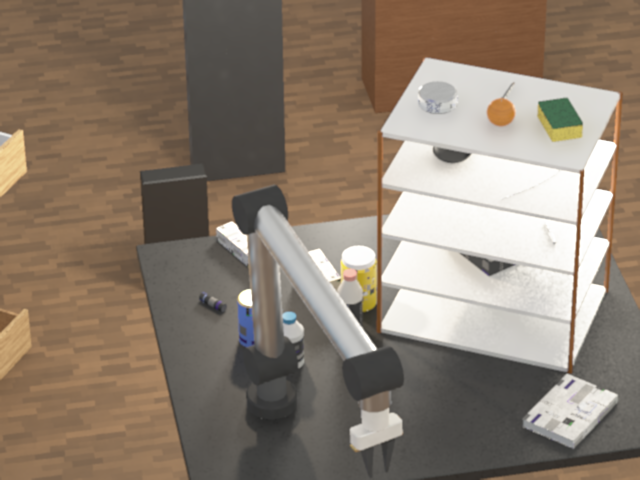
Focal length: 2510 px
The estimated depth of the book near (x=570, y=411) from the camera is 17.7 feet.
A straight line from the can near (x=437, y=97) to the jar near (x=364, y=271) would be 1.6 feet long.
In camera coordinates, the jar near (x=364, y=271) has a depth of 18.6 feet.
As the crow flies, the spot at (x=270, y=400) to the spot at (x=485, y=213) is 2.1 feet.
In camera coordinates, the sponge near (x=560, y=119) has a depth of 17.4 feet.
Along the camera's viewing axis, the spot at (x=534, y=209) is 17.5 feet out.
